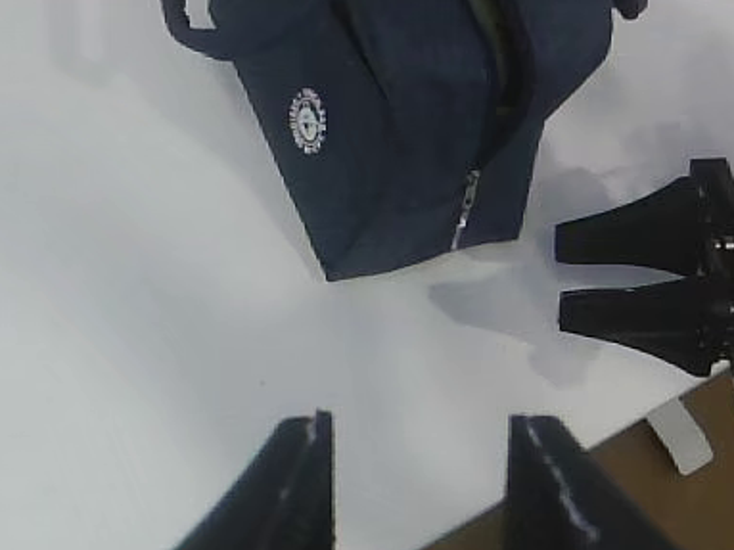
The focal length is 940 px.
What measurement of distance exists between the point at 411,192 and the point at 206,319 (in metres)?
0.157

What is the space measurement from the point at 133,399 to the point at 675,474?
1067mm

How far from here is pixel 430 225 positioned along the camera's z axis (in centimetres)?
47.7

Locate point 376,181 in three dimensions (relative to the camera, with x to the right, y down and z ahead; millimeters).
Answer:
(4, -44, 438)

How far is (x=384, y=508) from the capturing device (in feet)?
1.630

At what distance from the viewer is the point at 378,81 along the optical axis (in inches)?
15.62

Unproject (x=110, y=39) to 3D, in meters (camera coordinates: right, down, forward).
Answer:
(-0.163, -0.150, 0.605)

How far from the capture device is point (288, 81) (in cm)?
49.7

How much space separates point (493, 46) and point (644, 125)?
275 mm

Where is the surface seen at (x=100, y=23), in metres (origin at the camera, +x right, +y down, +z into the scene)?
(-0.171, -0.161, 0.609)

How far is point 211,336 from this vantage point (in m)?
0.527

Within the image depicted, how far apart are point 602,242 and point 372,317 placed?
13.7cm

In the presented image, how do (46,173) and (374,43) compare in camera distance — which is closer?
(374,43)

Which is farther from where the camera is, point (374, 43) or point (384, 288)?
point (384, 288)

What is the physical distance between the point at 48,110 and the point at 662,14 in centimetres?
42.5

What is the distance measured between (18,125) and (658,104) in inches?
16.21

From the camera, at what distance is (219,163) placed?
1.884 ft

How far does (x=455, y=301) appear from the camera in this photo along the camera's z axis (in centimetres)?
55.1

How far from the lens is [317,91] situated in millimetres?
466

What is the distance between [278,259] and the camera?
1.807 feet

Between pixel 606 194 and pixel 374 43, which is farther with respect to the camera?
pixel 606 194
